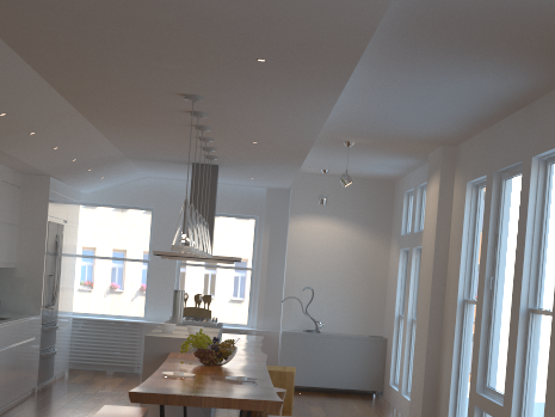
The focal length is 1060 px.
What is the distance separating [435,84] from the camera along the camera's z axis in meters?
6.72

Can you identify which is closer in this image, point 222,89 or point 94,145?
point 222,89

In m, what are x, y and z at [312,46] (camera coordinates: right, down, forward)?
(0.17, -0.76, 5.08)

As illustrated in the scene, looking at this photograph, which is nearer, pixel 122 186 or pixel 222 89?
pixel 222 89

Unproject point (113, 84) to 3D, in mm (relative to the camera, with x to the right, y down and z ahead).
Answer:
(-998, -755, 6708)

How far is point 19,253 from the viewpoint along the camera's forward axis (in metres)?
11.3

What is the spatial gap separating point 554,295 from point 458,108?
1.90m

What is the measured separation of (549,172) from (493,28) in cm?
196

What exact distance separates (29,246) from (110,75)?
17.2ft

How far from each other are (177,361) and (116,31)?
361cm

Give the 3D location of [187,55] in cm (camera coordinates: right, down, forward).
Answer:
(-45, -78, 559)

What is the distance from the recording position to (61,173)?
1131 centimetres

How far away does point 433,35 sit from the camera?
542 cm

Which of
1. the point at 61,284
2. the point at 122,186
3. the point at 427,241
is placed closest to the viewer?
the point at 427,241

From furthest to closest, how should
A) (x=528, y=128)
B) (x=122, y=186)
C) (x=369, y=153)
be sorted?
(x=122, y=186) → (x=369, y=153) → (x=528, y=128)

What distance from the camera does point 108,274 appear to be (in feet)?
45.8

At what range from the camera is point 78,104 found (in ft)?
25.4

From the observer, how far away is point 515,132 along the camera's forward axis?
7.44m

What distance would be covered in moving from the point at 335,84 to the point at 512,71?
103 cm

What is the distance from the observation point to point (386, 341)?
13.0 metres

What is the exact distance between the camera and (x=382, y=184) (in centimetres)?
1349

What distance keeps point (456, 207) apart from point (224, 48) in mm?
4463

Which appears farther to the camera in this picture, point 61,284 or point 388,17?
point 61,284
